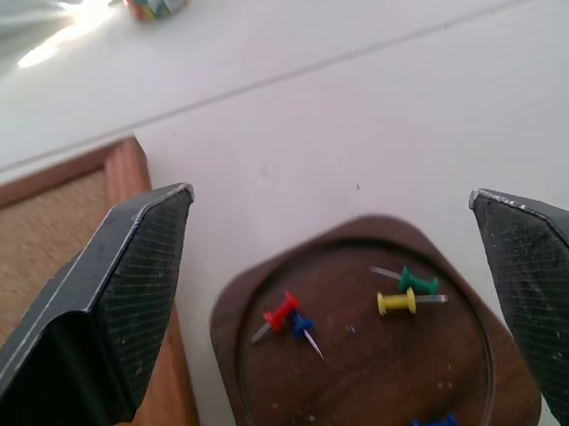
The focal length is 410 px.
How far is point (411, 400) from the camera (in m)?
0.126
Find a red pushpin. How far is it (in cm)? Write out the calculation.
Location: (276, 317)
Edge pixels: (251, 342), (296, 298)
Size in the image = √((296 - 251)² + (342 - 298)²) = 63 px
Real size ≈ 2.3 cm
Distance = focal length × real size / size in the image = 410 × 2.3 / 63 = 15.0 cm
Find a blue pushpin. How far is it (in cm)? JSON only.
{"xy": [302, 324], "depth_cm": 14.6}
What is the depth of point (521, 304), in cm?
8.0
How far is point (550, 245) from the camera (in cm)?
7.0
